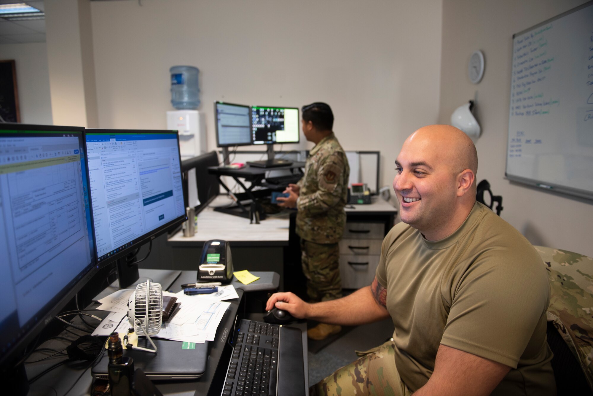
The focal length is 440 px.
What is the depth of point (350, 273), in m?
3.230
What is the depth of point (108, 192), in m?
1.305
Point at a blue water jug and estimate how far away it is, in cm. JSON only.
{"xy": [184, 87], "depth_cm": 358.4}
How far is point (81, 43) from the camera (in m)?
3.580
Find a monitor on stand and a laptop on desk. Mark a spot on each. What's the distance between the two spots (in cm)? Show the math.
Monitor on stand: pixel (133, 193), depth ≈ 141.2 cm
Laptop on desk: pixel (163, 360), depth ≈ 113.0 cm
Offset in the image plane ≈ 47.1 cm
Depth offset = 141.2 − 113.0 = 28.2 cm
Straight-line distance = √(offset in the image plane² + depth offset²) = √(47.1² + 28.2²) = 54.9 cm
